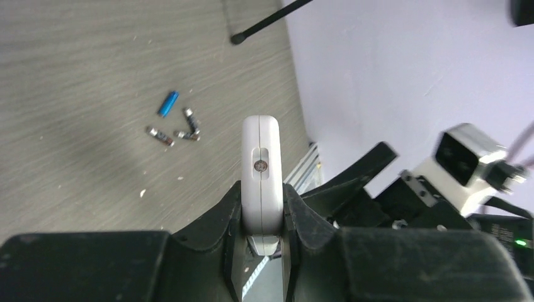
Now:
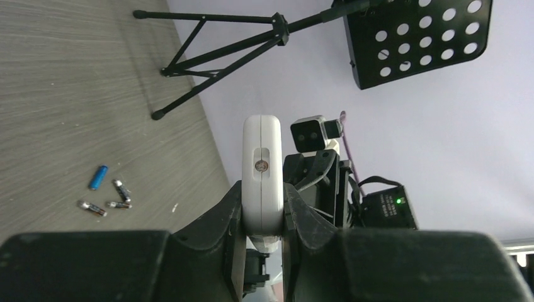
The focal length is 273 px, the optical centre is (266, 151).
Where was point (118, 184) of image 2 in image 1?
[188, 113]
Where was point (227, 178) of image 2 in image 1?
[304, 121]
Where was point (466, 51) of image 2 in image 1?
out of view
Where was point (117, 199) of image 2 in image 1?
[186, 129]
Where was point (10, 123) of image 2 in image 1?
[81, 32]
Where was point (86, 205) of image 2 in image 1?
[154, 132]
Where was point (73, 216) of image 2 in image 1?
[142, 141]
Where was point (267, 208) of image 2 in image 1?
moved
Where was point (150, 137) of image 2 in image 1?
[227, 64]
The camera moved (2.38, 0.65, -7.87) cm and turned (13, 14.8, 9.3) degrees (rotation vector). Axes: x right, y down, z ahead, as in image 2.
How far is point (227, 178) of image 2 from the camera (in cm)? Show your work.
Match in image 1: (304, 121)
Lens distortion: small
With the camera's turn undone = (304, 121) rotated by (-13, -14.8, -9.3) degrees = (233, 183)
Shift in x = 233 - 227 = 6 px, too small to triangulate
Depth ≈ 89.4 cm
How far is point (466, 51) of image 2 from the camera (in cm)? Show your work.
Match in image 1: out of view, so can't triangulate
Depth ≈ 58.3 cm
